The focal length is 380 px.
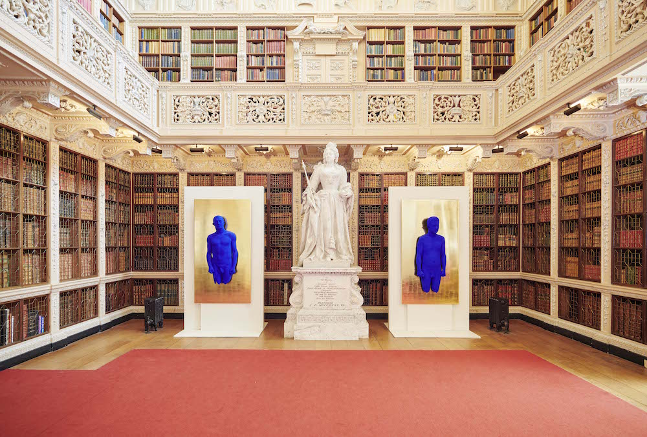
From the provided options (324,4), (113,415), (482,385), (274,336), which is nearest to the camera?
(113,415)

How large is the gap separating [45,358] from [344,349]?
3.50 m

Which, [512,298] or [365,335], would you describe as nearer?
[365,335]

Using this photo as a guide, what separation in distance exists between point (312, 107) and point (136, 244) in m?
3.91

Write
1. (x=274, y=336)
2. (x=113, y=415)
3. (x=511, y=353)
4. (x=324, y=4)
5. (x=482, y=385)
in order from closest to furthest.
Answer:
(x=113, y=415), (x=482, y=385), (x=511, y=353), (x=274, y=336), (x=324, y=4)

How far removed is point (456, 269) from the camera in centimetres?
573

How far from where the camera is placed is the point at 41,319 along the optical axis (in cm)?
461

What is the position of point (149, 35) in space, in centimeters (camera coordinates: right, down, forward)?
(-299, -314, 658)

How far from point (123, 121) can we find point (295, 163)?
109 inches

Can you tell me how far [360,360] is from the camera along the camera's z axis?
172 inches

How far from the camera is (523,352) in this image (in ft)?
15.4

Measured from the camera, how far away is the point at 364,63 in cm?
656

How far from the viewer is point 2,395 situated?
133 inches

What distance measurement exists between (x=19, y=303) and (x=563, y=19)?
22.1ft

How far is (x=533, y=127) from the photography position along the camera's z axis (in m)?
5.02

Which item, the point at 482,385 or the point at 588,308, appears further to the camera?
the point at 588,308

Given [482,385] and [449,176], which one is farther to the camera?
[449,176]

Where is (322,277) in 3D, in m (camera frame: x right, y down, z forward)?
(-0.01, 0.83, 5.43)

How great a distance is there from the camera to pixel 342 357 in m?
4.48

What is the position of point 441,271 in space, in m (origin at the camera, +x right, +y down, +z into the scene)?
(1.75, 0.79, 5.68)

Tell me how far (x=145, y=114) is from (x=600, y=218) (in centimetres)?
624

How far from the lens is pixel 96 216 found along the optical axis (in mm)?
5844

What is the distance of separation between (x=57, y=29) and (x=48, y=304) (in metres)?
3.21
